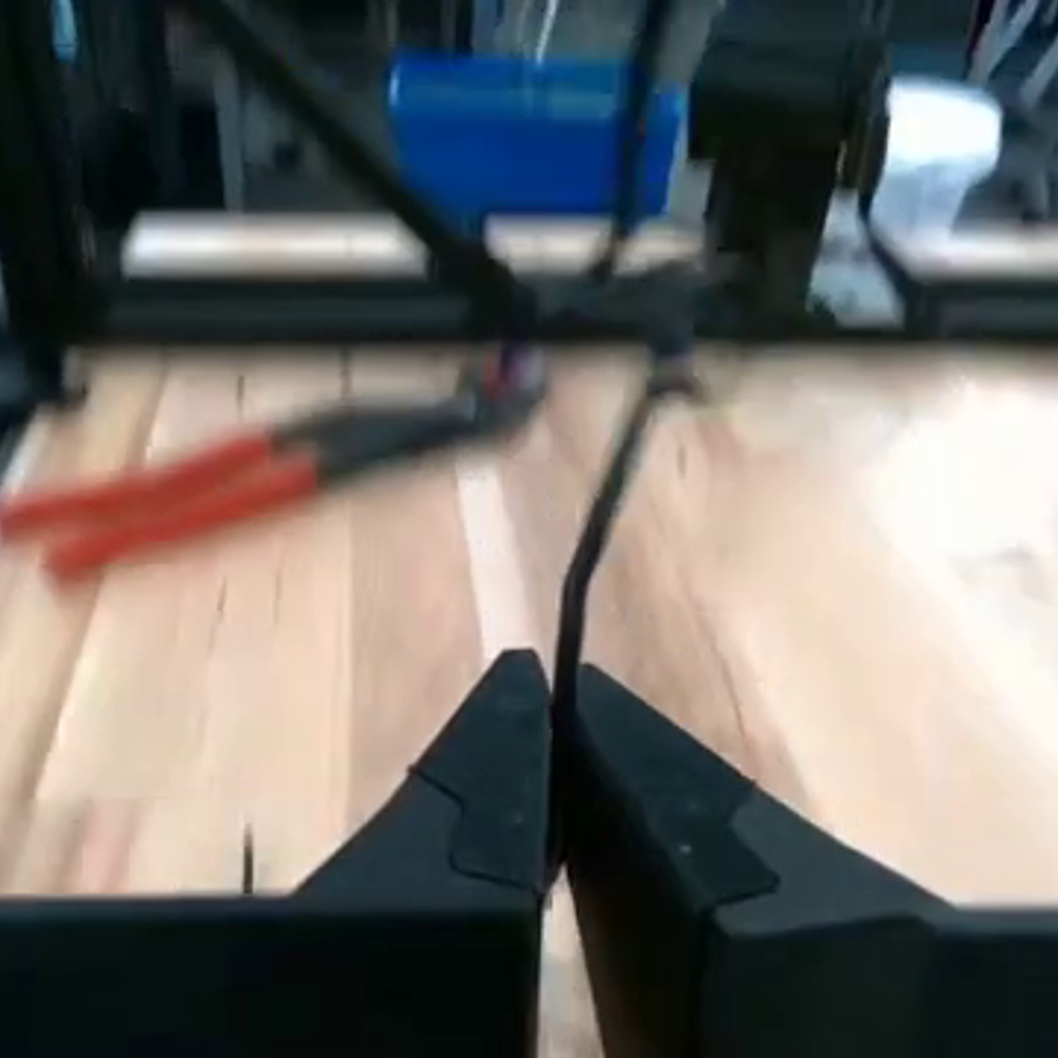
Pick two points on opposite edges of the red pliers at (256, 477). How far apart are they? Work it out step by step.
Actual size ≈ 21.2 cm
Opposite edges: (60, 532), (539, 400)
Size in pixels = sqrt((539 - 60)^2 + (532 - 400)^2) = 497 px
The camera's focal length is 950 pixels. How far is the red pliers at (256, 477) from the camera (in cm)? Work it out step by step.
Depth = focal length * actual size / size in pixels = 950 * 21.2 / 497 = 40.5 cm
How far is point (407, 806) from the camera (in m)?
0.07
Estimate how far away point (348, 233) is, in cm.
59.8
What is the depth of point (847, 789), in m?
0.27
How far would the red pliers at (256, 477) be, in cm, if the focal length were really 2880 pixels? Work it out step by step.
Depth = focal length * actual size / size in pixels = 2880 * 21.2 / 497 = 122.8 cm
